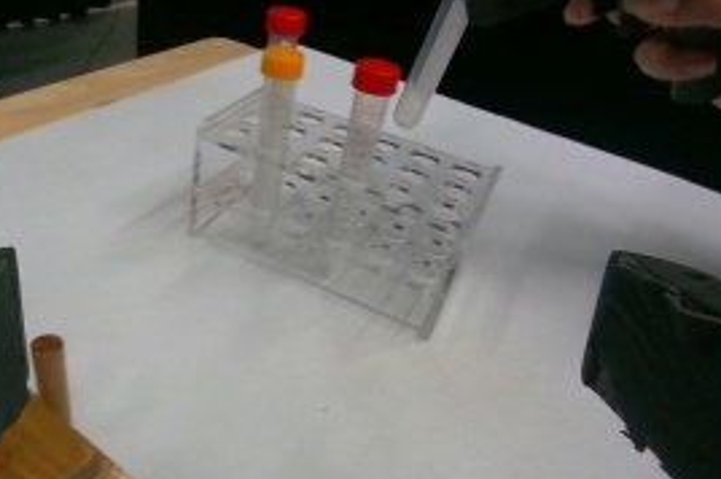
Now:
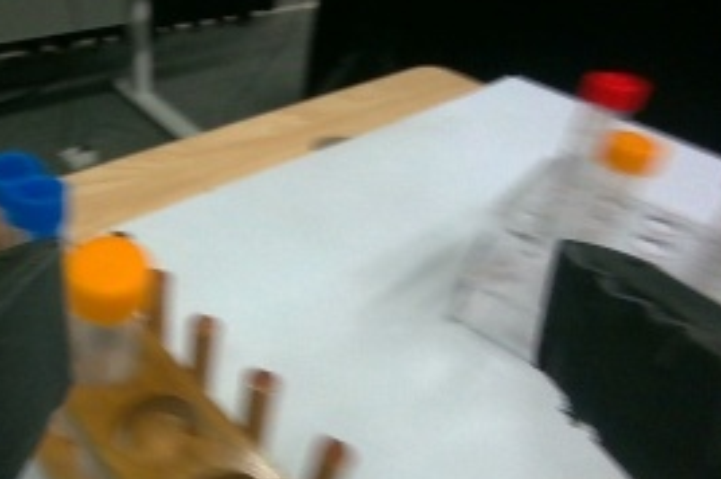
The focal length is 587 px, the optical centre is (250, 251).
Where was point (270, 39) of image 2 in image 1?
[106, 35]
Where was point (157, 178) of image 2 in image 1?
out of view
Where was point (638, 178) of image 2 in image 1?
[286, 82]
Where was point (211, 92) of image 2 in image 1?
hidden
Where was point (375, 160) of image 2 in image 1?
[145, 114]
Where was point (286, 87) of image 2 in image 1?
hidden
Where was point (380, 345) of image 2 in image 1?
[124, 259]
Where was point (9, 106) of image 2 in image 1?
out of view
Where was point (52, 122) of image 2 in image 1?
out of view
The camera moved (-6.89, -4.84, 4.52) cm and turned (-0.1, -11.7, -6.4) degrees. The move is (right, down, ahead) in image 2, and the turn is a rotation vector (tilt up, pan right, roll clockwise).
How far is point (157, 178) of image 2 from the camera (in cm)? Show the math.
Match in image 1: out of view, so can't triangulate
Depth by eye ≈ 44.0 cm
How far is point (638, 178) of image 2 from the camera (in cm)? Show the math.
Match in image 1: (286, 82)
Lens distortion: small
Without the rotation = (286, 82) rotated by (0.1, 11.7, 6.4) degrees = (429, 87)
Parallax in x = 429 - 638 = -209 px
Pixels from centre = 429 - 250 = 179 px
Depth = (focal length · move right - pixels from centre · move ahead) / parallax = (587 · (-6.89) - 179 · 4.52) / (-209) = (-4044.43 - 809.08) / (-209) = -4853.51 / (-209) = 23.2 cm
